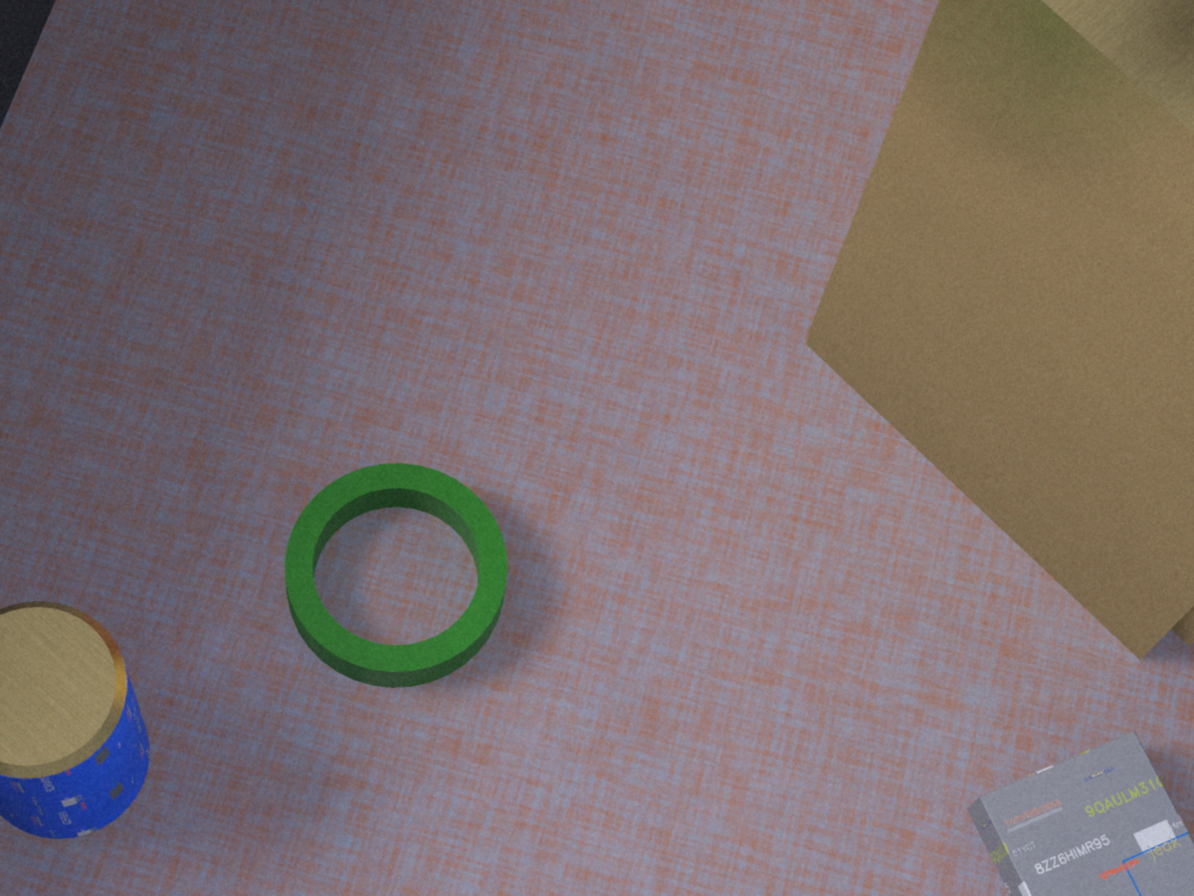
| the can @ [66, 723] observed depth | 90.7 cm |
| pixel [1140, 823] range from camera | 101.9 cm |
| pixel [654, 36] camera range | 119.0 cm |
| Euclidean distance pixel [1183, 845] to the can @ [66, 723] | 49.0 cm |
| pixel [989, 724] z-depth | 105.8 cm |
